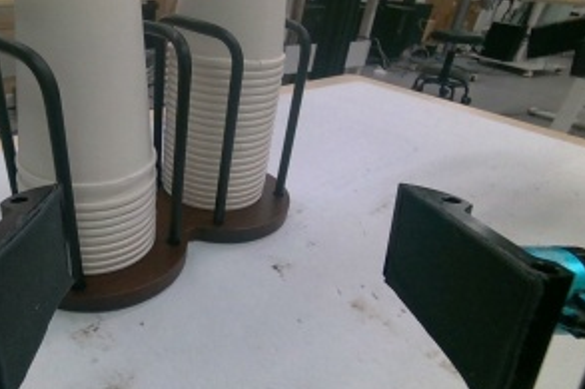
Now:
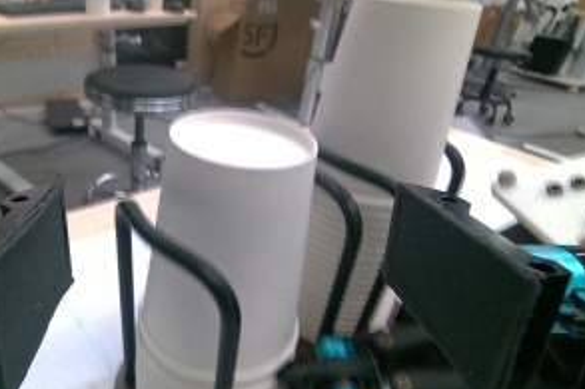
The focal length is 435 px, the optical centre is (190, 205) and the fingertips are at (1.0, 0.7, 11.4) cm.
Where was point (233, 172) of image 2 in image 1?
out of view
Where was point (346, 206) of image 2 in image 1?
[179, 47]
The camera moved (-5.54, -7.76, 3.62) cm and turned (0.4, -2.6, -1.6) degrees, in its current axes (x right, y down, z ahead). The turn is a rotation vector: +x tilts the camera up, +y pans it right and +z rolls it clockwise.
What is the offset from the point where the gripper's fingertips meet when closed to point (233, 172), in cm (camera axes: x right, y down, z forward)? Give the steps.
In image 1: out of view, so can't triangulate
Depth by eye ≈ 13.8 cm
Right of the camera = (x - centre x) * depth / focal length = (233 - 190) * 13.8 / 435 = 1.4 cm
Down from the camera = (y - centre y) * depth / focal length = (172 - 205) * 13.8 / 435 = -1.0 cm
From the fingertips = (right, down, depth) - fingertips = (1.4, -1.0, 13.8) - (1.0, 0.7, 11.4) = (0.4, -1.7, 2.4) cm
Is that point where the fingertips would close? no
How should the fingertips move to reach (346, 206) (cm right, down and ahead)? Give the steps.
In image 1: (179, 47)
Lens distortion: small
Without the rotation = (179, 47) rotated by (-0.4, 2.6, 1.6) degrees = (203, 50)
Shift in y = 50 - 206 = -156 px
Pixels from centre = 50 - 205 = -155 px
Depth = (focal length * move down - pixels from centre * move ahead) / shift = (435 * (-7.76) - (-155) * 3.62) / (-156) = (-3375.6 - (-561.1)) / (-156) = -2814.5 / (-156) = 18.0 cm
Right of the camera = (x - centre x) * depth / focal length = (346 - 190) * 18.0 / 435 = 6.5 cm
Down from the camera = (y - centre y) * depth / focal length = (206 - 205) * 18.0 / 435 = 0.0 cm
From the fingertips = (right, down, depth) - fingertips = (6.5, 0.0, 18.0) - (1.0, 0.7, 11.4) = (5.5, -0.7, 6.6) cm
Is that point where the fingertips would close? no
